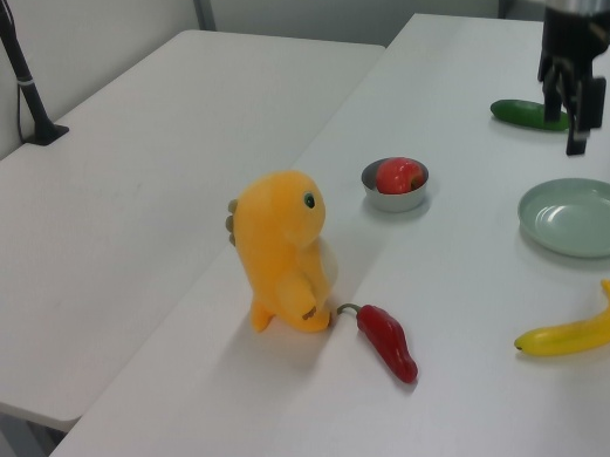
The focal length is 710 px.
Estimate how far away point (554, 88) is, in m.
0.908
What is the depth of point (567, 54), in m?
0.800
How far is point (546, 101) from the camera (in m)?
0.915
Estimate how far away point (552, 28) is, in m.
0.799
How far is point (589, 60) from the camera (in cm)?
80.1
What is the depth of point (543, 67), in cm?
90.7
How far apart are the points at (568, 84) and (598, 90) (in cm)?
4.8
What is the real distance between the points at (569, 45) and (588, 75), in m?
0.041
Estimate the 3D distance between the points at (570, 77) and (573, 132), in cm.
6.4
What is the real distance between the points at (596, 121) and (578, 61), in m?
0.070
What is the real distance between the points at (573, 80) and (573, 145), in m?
0.078
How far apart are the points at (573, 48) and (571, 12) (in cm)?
4.0
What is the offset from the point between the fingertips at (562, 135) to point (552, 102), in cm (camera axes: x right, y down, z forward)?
-0.8, -4.4, 2.2
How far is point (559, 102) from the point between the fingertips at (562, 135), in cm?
5.0
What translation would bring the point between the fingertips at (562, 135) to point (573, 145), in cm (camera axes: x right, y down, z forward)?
-0.1, 1.8, -5.3
